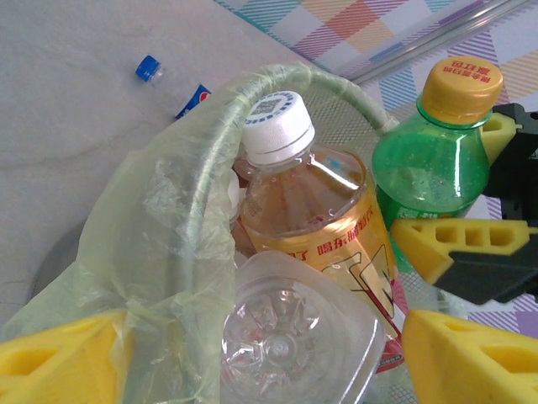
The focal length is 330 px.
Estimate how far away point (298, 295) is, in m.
0.130
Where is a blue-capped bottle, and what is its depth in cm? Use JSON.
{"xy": [169, 86], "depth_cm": 46.6}
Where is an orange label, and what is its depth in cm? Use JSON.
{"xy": [350, 250], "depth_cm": 14.5}
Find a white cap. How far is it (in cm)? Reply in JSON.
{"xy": [279, 130], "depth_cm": 13.0}
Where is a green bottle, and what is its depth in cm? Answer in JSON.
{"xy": [430, 164], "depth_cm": 15.6}
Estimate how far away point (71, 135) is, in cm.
35.3
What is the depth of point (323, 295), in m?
0.128
